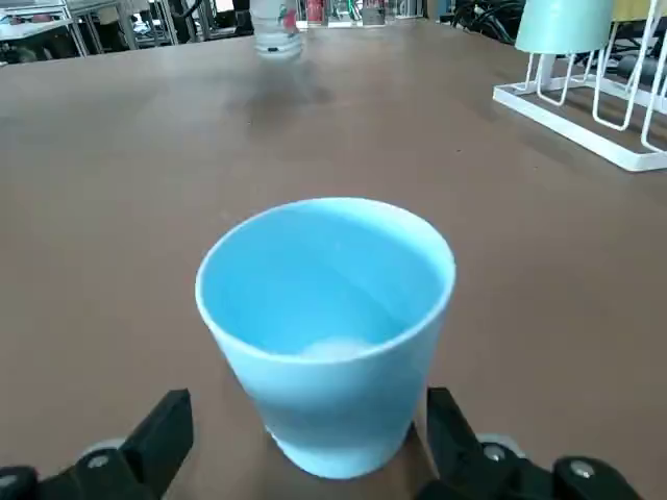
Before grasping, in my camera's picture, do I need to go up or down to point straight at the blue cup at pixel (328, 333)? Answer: up
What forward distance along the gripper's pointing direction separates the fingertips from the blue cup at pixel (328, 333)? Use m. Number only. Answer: 0.026
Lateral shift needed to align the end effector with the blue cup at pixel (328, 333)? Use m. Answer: 0.006 right
